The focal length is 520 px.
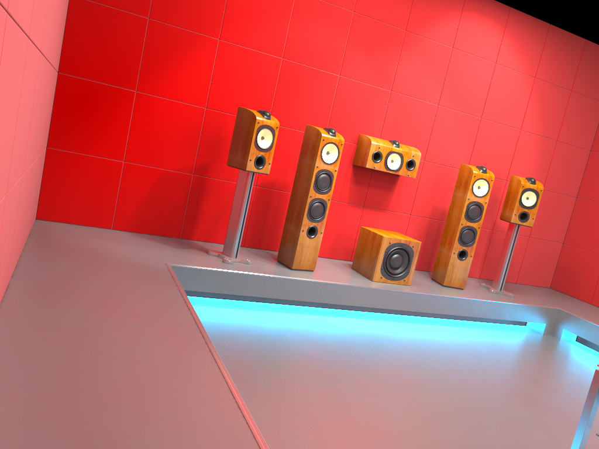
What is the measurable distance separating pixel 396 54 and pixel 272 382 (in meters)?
3.00

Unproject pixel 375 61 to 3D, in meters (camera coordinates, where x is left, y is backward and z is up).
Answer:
(-0.63, -4.26, 1.34)

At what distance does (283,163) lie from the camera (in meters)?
4.14

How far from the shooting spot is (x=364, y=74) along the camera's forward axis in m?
4.24

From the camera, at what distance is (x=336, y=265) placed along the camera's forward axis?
4281mm

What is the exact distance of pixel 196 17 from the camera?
144 inches

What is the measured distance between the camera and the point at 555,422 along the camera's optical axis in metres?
2.73

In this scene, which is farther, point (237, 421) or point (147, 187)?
point (147, 187)

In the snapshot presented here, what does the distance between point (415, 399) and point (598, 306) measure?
3.37 metres

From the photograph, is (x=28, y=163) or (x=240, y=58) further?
(x=240, y=58)

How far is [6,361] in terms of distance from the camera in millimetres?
1637

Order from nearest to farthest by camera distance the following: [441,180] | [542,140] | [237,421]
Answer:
[237,421] < [441,180] < [542,140]

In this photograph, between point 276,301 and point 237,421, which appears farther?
point 276,301

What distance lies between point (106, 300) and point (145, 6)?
7.16 ft

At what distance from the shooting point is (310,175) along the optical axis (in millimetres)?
3669

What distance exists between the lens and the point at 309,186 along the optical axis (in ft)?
12.0

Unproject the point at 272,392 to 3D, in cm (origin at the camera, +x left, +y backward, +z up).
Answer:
(12, -236, -77)

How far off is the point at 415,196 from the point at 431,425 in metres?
2.62

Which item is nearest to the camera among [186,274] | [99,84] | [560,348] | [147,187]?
[186,274]

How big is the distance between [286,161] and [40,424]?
3.03m

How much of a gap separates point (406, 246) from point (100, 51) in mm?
2598

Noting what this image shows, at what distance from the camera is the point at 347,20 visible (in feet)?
13.4

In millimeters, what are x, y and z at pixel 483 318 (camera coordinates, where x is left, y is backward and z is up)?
(-1600, -4511, -816)
